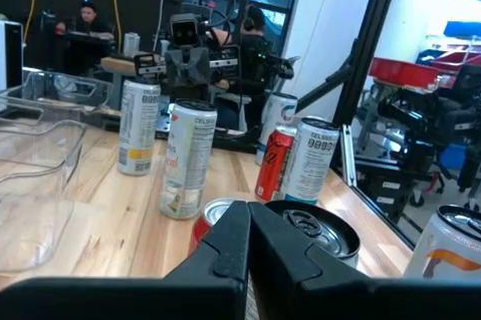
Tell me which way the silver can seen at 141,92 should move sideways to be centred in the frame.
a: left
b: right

b

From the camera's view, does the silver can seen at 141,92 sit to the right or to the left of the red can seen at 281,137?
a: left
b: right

a

